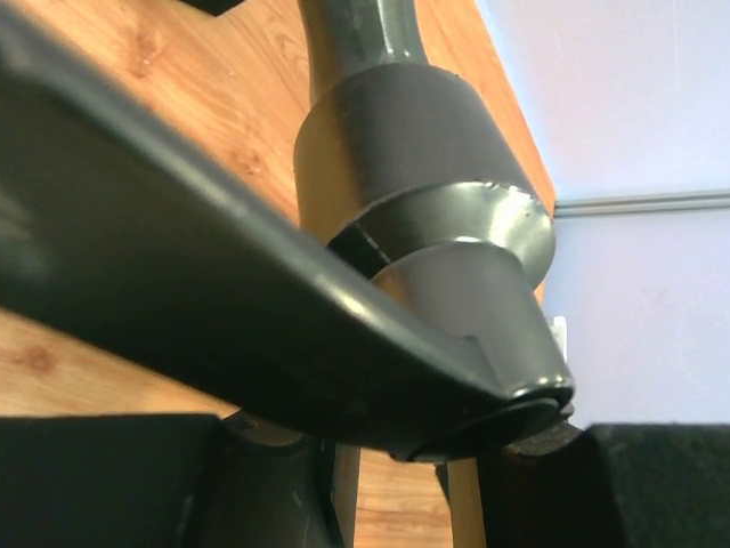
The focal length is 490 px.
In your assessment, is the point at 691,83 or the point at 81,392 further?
the point at 691,83

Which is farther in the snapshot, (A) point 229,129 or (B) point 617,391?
(B) point 617,391

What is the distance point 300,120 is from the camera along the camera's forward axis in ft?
1.25

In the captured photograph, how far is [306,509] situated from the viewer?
68 millimetres

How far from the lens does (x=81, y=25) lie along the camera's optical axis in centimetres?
25.6

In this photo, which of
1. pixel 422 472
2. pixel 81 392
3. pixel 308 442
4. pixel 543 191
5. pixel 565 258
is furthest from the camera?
pixel 565 258

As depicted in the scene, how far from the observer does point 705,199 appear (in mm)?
883

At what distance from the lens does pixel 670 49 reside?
2.125 feet

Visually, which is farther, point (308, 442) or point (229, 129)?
point (229, 129)

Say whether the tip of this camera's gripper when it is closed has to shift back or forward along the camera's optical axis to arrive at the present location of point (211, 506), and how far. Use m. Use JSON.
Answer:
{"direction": "back", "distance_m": 0.105}

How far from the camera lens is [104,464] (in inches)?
1.33

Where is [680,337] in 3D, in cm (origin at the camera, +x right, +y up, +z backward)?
(56.0, -11.2, -82.3)

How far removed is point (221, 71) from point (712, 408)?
862mm

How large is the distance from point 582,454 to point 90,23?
304mm

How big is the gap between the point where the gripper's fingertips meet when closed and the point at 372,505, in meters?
0.36

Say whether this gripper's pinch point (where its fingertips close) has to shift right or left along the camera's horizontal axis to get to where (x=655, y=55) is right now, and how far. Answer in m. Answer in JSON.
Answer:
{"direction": "right", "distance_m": 0.399}

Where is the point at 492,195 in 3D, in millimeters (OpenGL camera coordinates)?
(18, 11, -67)

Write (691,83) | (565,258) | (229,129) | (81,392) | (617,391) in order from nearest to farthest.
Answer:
(81,392)
(229,129)
(691,83)
(617,391)
(565,258)

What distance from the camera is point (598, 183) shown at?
95.0 centimetres

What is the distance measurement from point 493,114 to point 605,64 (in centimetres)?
18.3

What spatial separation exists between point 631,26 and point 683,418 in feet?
2.02

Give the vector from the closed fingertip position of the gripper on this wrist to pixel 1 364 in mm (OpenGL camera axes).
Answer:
(-172, -20, -80)

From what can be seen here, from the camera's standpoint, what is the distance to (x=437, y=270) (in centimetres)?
6.4

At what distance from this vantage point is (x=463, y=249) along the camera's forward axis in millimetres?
65

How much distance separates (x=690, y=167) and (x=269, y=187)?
0.83 metres

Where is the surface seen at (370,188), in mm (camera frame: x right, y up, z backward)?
(1, 12, -68)
